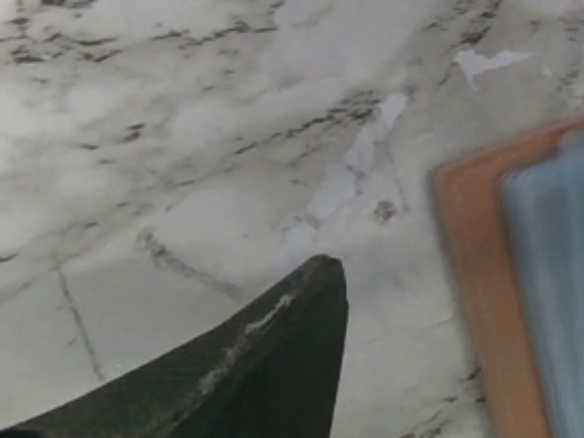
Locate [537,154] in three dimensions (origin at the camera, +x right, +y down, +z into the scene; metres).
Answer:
(0.057, -0.015, 0.201)

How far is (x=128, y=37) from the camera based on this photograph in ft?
0.584

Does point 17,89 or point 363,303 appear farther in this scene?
point 363,303

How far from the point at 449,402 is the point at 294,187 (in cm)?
6.7

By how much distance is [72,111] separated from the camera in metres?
0.180

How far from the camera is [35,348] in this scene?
0.623 feet

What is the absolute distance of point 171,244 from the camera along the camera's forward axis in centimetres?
19.0

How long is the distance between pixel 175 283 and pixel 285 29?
56 millimetres

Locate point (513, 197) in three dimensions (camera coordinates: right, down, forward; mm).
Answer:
(51, -5, 202)

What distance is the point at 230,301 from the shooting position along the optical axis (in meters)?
0.196

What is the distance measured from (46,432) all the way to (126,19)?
10.8 cm

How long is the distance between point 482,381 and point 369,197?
5.6 centimetres

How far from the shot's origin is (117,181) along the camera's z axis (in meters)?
0.185

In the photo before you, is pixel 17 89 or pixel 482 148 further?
pixel 482 148

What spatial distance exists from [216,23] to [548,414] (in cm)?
12.5

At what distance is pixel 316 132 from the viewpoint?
0.625 ft

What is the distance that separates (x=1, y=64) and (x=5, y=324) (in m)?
0.049

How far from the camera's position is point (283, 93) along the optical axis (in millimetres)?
187

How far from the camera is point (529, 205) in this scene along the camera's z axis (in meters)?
0.203

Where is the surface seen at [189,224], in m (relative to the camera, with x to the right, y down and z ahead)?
(-0.019, 0.001, 0.190)
